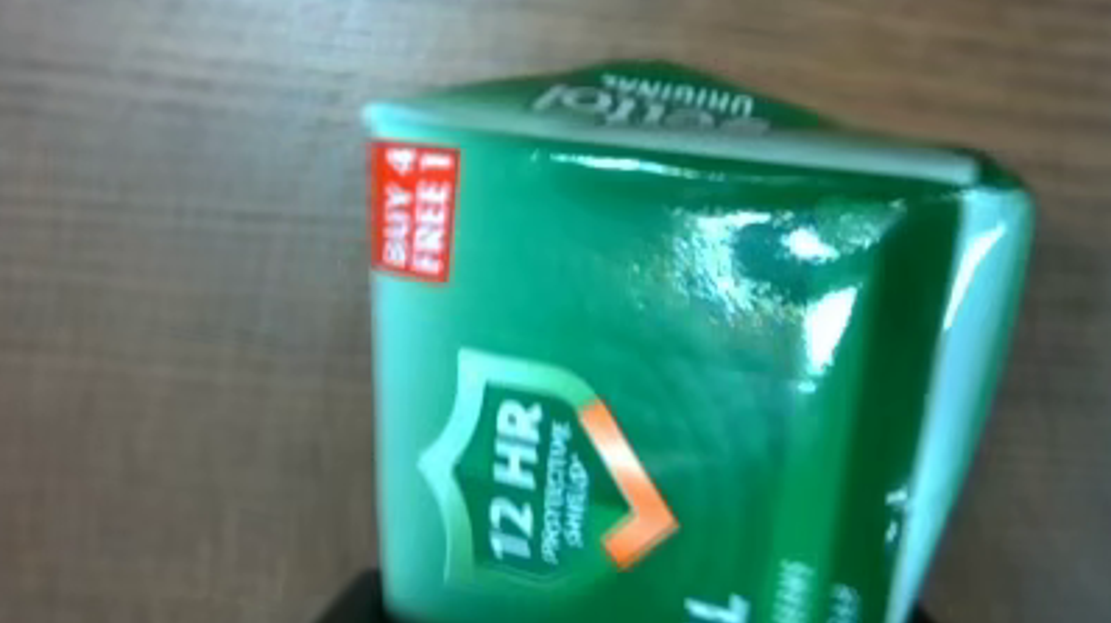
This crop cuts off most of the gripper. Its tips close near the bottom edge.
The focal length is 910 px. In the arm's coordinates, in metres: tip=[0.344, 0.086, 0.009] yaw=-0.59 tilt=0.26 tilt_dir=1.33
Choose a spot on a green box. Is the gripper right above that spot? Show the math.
Green box: at (640, 375)
Spot straight below the gripper: (632, 616)
Offset right in the image: about 0.002 m
Offset up in the image: about 0.033 m
Image right, in the arm's axes = (cos(yaw), sin(yaw)) = (cos(-0.59), sin(-0.59)) = (0.831, -0.556)
Image up, in the arm's axes = (-sin(yaw), cos(yaw)) = (0.556, 0.831)
Move = offset right * image right + offset up * image up = 0.002 * (0.831, -0.556) + 0.033 * (0.556, 0.831) = (0.020, 0.026) m
Goal = tip + move = (0.344, 0.086) + (0.020, 0.026) = (0.364, 0.112) m
Distance to move = sqrt(0.020^2 + 0.026^2) = 0.033 m
Lined up (within 0.02 m)? 0.033 >= 0.02, so no
